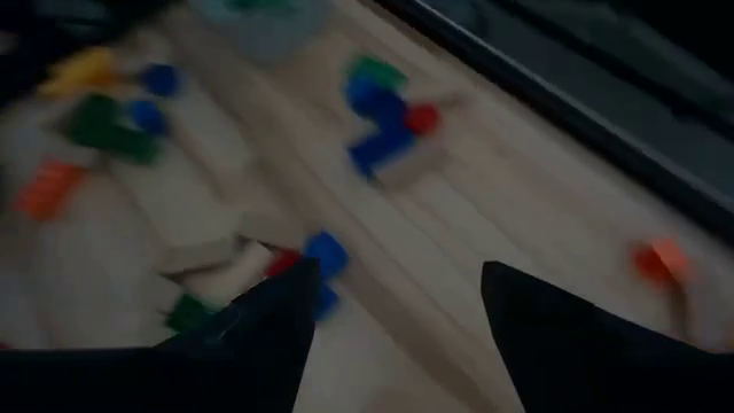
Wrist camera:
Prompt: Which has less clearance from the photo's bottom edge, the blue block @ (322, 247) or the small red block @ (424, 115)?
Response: the blue block

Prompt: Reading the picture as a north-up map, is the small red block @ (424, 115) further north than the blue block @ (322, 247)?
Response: yes

